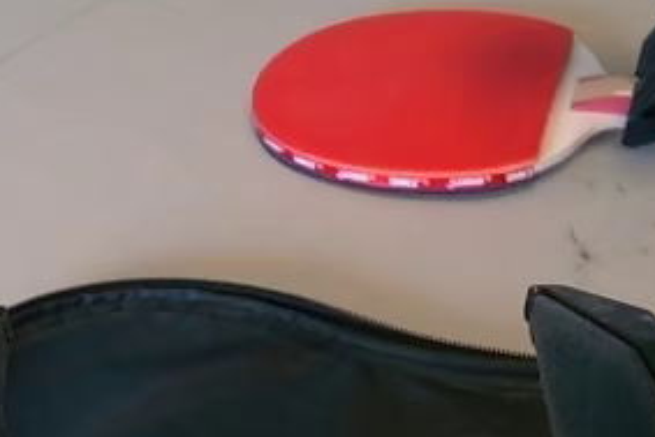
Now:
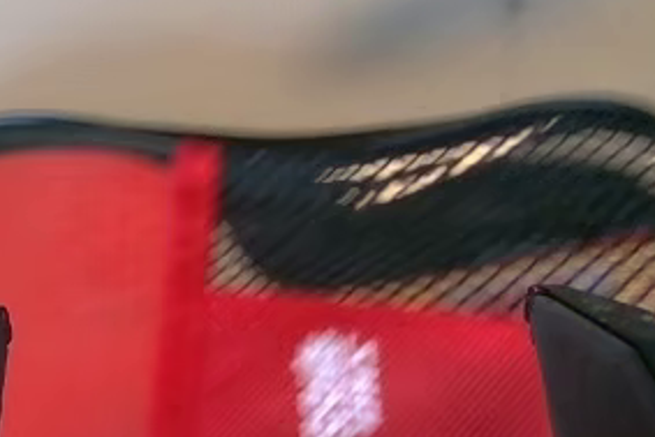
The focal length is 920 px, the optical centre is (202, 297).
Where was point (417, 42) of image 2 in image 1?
[511, 279]
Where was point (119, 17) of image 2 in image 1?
[279, 217]
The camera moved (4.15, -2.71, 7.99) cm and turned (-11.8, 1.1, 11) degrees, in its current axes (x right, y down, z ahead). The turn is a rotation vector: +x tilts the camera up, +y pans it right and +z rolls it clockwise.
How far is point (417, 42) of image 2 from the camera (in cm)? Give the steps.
Same point in image 1: (511, 279)
Lens distortion: small
Corrected for the turn = (511, 279) rotated by (11.8, -1.1, -11) degrees = (473, 28)
Shift in x = 473 - 417 = 56 px
Pixels from centre = 473 - 202 = 271 px
Depth = (focal length * move right - pixels from centre * move ahead) / shift = (920 * 4.15 - 271 * 7.99) / 56 = (3818 - 2165.29) / 56 = 1652.71 / 56 = 29.5 cm
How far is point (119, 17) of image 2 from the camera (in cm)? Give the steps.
Same point in image 1: (279, 217)
Lens distortion: small
Corrected for the turn = (279, 217) rotated by (11.8, -1.1, -11) degrees = (228, 9)
Shift in x = 228 - 119 = 109 px
Pixels from centre = 228 - 202 = 26 px
Depth = (focal length * move right - pixels from centre * move ahead) / shift = (920 * 4.15 - 26 * 7.99) / 109 = (3818 - 207.74) / 109 = 3610.26 / 109 = 33.1 cm
